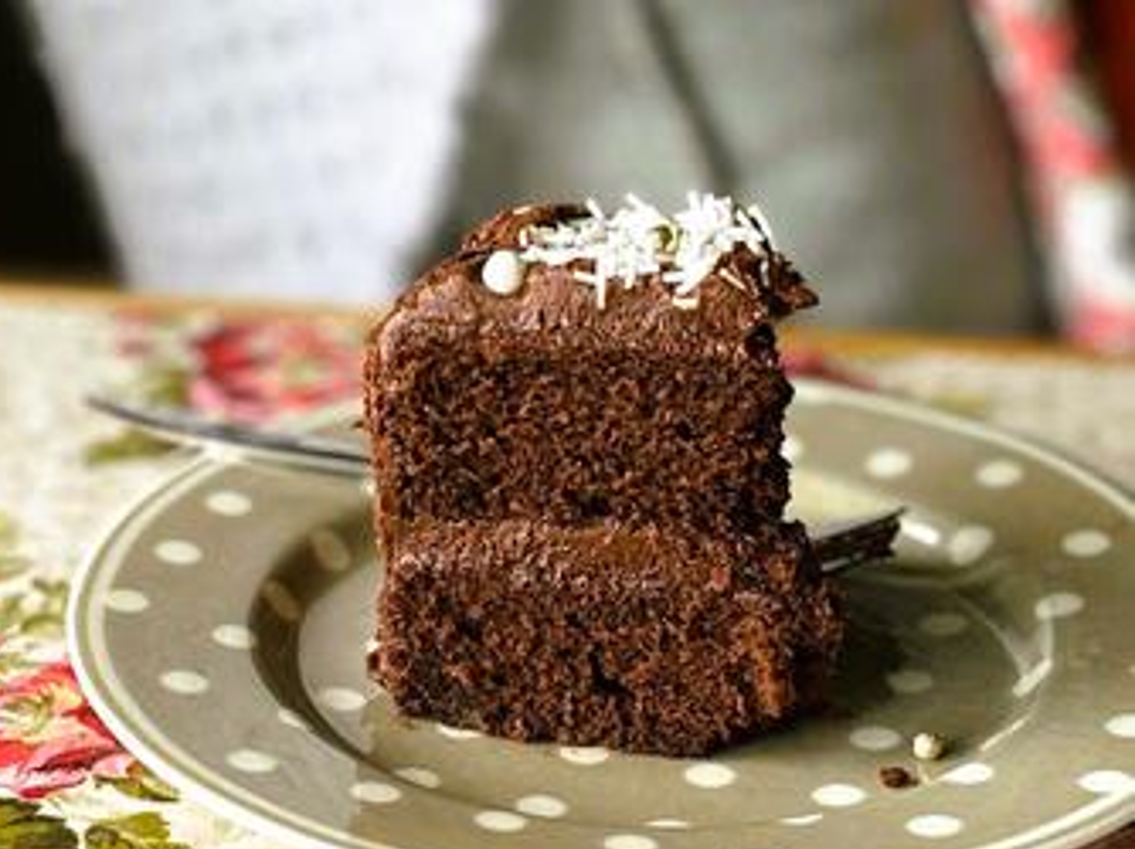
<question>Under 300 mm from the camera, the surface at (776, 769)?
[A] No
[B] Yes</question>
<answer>[A] No</answer>
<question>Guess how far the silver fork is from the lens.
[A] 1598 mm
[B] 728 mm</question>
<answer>[B] 728 mm</answer>
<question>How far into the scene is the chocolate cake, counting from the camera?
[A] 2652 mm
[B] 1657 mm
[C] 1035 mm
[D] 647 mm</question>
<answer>[D] 647 mm</answer>
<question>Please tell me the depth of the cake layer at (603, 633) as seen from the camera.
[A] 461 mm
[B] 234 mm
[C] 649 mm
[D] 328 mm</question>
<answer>[C] 649 mm</answer>
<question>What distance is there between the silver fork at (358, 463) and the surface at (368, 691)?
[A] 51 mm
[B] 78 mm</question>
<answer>[B] 78 mm</answer>
